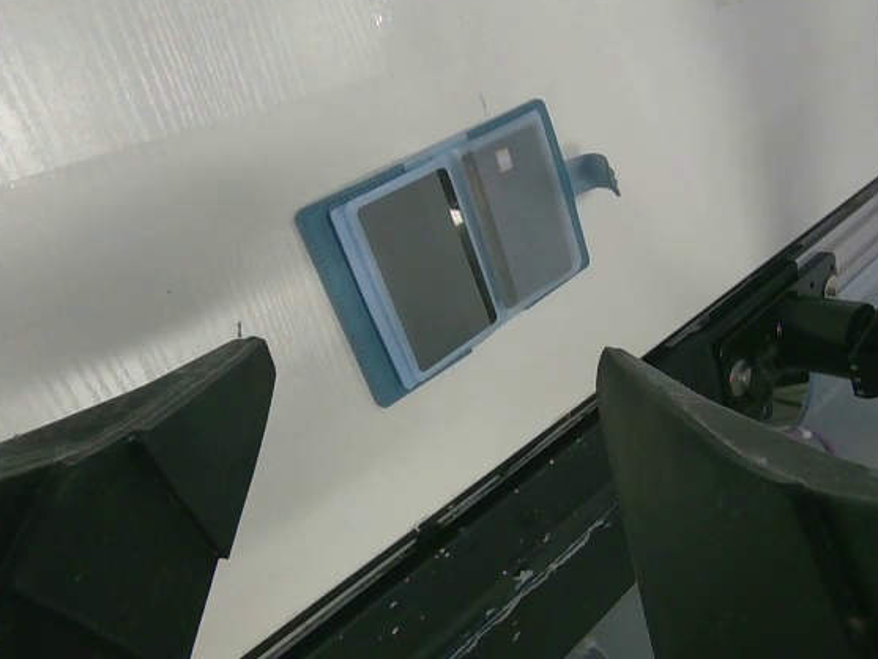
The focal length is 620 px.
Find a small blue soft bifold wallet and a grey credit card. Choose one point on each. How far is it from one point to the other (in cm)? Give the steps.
Small blue soft bifold wallet: pixel (442, 245), depth ≈ 30.0 cm
Grey credit card: pixel (513, 178), depth ≈ 32.5 cm
Offset in the image plane ≈ 5.2 cm
Depth offset = 32.5 - 30.0 = 2.5 cm
Straight-line distance = √(offset in the image plane² + depth offset²) = √(5.2² + 2.5²) = 5.8 cm
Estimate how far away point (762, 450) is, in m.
0.083
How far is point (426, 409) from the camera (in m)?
0.314
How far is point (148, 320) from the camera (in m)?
0.234
